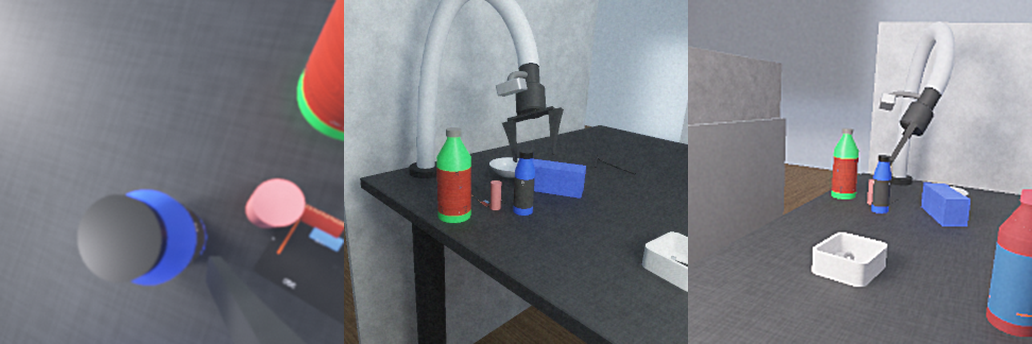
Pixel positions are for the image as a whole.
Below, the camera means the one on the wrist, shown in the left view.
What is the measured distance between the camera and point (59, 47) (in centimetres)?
29.1

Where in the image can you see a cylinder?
(275, 203)

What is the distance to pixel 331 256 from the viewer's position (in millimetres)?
234

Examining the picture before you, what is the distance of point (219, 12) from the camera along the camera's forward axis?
27.3cm

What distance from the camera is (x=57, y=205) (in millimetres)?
266

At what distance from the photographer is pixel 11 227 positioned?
269mm

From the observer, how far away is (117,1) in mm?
289

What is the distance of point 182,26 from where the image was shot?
0.276 metres

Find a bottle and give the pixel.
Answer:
(140,238)
